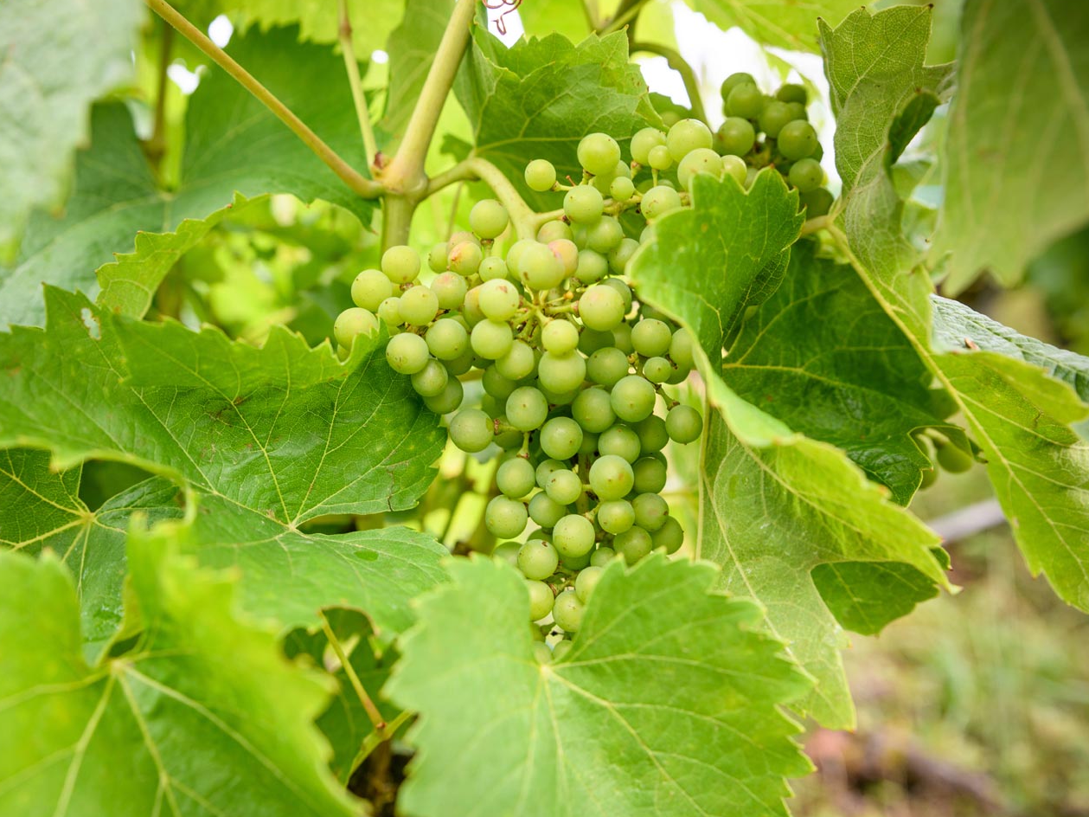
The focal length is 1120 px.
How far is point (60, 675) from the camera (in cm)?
24.8
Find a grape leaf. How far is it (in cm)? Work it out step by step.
Position in the image: (767, 447)
Endpoints: (697, 179), (849, 723)
Size in pixels = √((849 - 697)² + (723 - 179)²) = 565 px
Actual size ≈ 14.6 cm
Depth = focal length × actual size / size in pixels = 1120 × 14.6 / 565 = 28.9 cm
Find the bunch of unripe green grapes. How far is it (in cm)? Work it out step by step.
Position in the image: (549, 372)
Endpoints: (530, 166), (565, 648)
Size in pixels = √((565 - 530)² + (648 - 166)²) = 483 px
Actual size ≈ 13.2 cm
Depth = focal length × actual size / size in pixels = 1120 × 13.2 / 483 = 30.6 cm
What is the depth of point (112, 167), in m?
0.456
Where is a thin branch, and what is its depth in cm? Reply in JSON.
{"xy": [263, 96], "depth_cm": 32.9}
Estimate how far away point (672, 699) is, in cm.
27.1
